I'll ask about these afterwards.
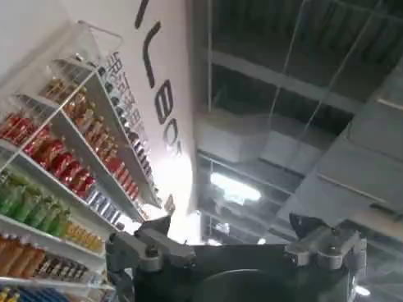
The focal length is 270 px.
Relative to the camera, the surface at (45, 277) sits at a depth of 2.44 meters.
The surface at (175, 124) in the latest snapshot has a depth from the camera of 4.56 meters.
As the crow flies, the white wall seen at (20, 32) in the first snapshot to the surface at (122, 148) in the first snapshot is 1.35 meters.
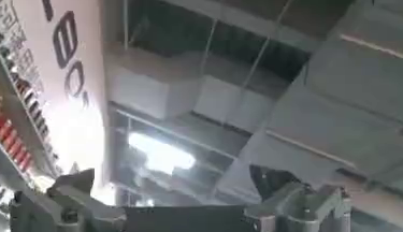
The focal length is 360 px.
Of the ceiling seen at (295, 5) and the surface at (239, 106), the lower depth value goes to the ceiling seen at (295, 5).
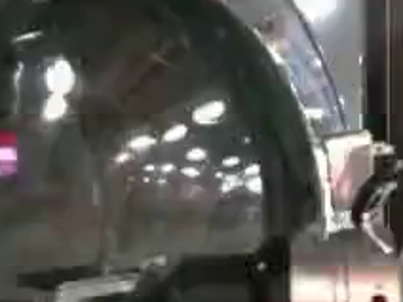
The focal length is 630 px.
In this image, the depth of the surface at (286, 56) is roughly 0.57 meters.
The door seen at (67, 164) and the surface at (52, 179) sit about 0.02 meters from each other.
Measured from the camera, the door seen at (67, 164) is 0.51 meters away.
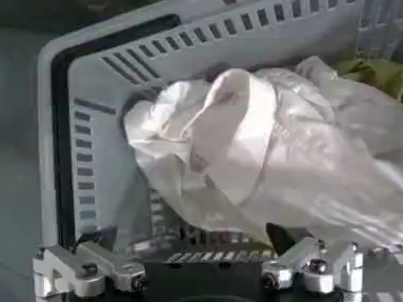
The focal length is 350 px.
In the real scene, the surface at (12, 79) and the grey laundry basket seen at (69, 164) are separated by 0.42 meters, point to point.
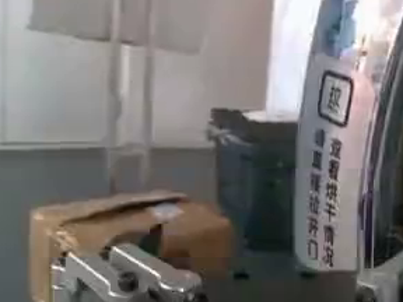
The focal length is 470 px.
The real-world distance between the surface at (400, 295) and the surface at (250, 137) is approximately 1.18 meters.
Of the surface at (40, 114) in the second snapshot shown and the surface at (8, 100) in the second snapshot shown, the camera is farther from the surface at (40, 114) in the second snapshot shown.
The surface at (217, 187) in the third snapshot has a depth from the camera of 0.57 meters.
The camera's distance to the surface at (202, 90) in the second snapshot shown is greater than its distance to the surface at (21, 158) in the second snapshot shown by 2.15 meters.
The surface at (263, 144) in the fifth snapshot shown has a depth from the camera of 1.27 meters.
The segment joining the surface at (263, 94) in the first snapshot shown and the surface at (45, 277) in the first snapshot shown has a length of 3.90 meters.
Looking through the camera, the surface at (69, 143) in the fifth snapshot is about 2.92 meters away.
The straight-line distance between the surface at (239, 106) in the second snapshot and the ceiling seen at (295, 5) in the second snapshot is 1.85 meters.
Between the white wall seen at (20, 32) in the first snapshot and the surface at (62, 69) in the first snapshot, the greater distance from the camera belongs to the surface at (62, 69) in the first snapshot.
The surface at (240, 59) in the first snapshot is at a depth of 3.66 meters.
